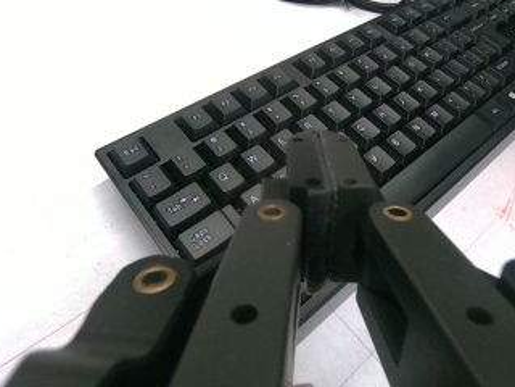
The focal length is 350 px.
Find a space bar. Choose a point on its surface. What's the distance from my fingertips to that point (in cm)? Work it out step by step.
Where the fingertips would meet: pixel (306, 178), depth ≈ 10.8 cm
Space bar: pixel (412, 183), depth ≈ 18.2 cm
Forward = object depth - fingertip depth = 18.2 - 10.8 = 7.4 cm
Right of the fingertips ≈ 5.8 cm
Down from the fingertips ≈ -0.1 cm
Distance = sqrt(forward^2 + right^2 + down^2) = sqrt(7.4^2 + 5.8^2 + (-0.1)^2) = 9.4 cm
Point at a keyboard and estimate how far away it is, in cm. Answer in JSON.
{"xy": [430, 79], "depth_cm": 22.6}
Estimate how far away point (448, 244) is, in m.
0.068
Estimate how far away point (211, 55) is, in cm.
24.9
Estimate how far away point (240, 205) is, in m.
0.164
